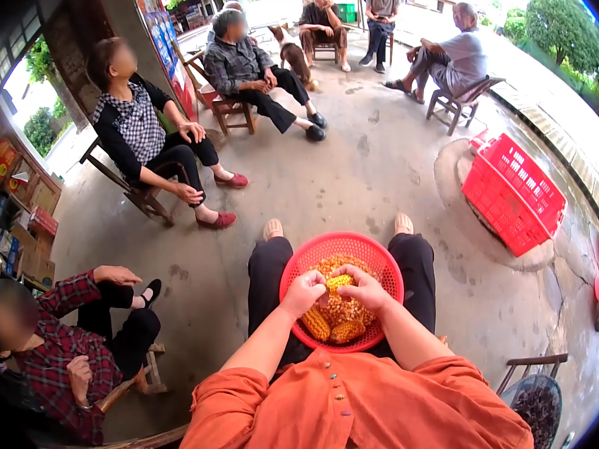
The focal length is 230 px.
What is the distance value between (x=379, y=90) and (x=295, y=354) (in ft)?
7.551

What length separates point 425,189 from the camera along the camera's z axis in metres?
1.209

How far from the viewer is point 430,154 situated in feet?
4.514

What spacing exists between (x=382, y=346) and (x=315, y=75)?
247.4 centimetres

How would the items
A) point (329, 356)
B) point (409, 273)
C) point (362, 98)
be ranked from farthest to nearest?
point (362, 98) > point (409, 273) > point (329, 356)

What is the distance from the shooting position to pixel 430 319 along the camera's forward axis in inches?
18.72

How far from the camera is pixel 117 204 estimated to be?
141.1 cm

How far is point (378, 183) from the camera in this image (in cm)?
125.2

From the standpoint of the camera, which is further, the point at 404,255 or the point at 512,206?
the point at 512,206

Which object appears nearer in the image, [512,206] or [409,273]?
[409,273]

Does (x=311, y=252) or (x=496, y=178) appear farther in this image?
(x=496, y=178)

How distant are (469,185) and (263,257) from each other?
3.920 ft

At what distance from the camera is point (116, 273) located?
2.050 feet

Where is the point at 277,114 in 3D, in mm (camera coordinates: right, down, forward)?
(-143, -681, 1316)

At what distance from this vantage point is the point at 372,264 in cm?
61.4

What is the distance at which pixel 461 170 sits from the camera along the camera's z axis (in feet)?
3.987

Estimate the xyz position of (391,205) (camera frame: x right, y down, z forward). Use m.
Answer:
(0.495, -0.103, 1.172)

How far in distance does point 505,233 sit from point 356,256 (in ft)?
3.478

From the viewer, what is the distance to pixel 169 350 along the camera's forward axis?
88.3 cm

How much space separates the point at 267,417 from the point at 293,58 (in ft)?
7.781

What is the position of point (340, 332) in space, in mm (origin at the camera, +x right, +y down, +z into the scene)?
(96, 255, 498)

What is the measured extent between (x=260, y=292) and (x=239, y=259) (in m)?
0.586

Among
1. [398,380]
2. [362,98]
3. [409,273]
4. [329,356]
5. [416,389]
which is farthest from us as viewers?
[362,98]
